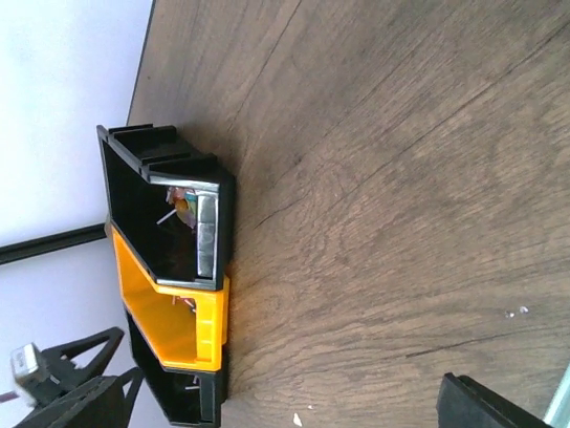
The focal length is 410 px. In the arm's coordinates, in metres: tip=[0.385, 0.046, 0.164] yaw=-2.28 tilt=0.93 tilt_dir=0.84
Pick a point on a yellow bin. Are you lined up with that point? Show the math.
Yellow bin: at (184, 338)
Going straight down, the gripper lands at: (561, 246)
Gap right in the picture: about -0.344 m
Gap up in the picture: about -0.230 m
Picture right, in the arm's axes = (cos(yaw), sin(yaw)) = (cos(-2.28), sin(-2.28)) = (-0.651, -0.759)
Picture up, in the arm's axes = (-sin(yaw), cos(yaw)) = (0.759, -0.651)
Move = gap right * picture right + gap up * picture up = -0.344 * (-0.651, -0.759) + (-0.230) * (0.759, -0.651) = (0.049, 0.411) m
Goal = tip + move = (0.385, 0.046) + (0.049, 0.411) = (0.434, 0.457) m
Length of the move = sqrt(0.049^2 + 0.411^2) = 0.414 m
Lined up (within 0.02 m)? 0.414 >= 0.02, so no
